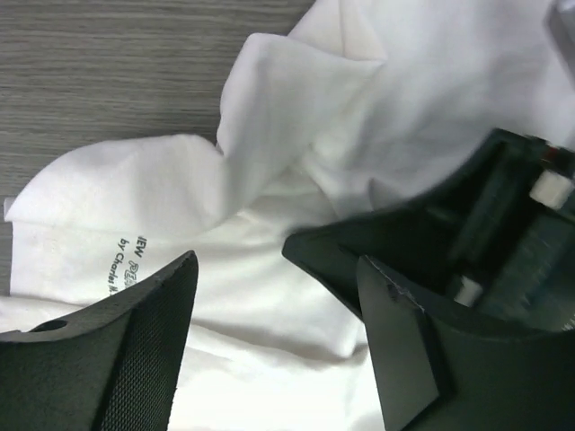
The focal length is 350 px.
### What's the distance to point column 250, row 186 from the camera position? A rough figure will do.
0.19 m

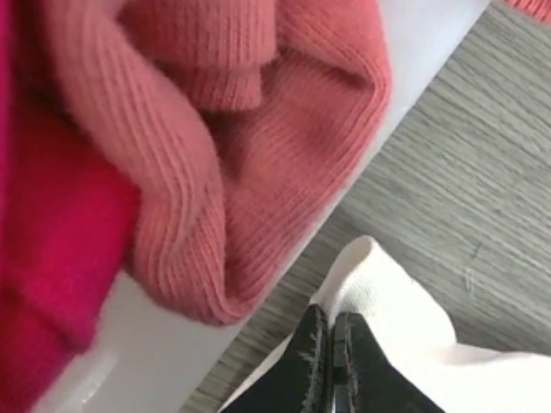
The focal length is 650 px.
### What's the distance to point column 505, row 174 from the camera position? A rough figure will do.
0.19 m

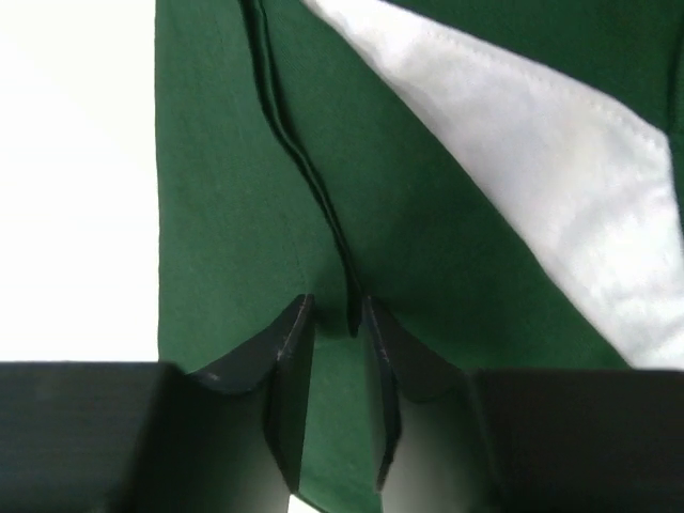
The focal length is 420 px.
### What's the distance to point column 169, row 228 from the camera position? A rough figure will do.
0.19 m

